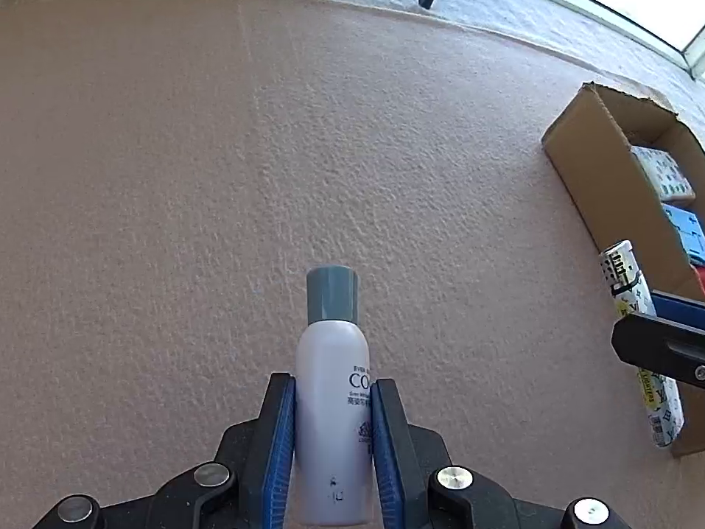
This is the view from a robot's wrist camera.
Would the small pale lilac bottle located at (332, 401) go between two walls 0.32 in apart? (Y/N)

N

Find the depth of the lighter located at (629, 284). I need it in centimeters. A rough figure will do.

13 cm

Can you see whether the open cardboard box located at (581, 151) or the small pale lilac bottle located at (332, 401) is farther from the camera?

the open cardboard box

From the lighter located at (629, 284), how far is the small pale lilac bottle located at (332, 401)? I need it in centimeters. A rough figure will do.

11 cm

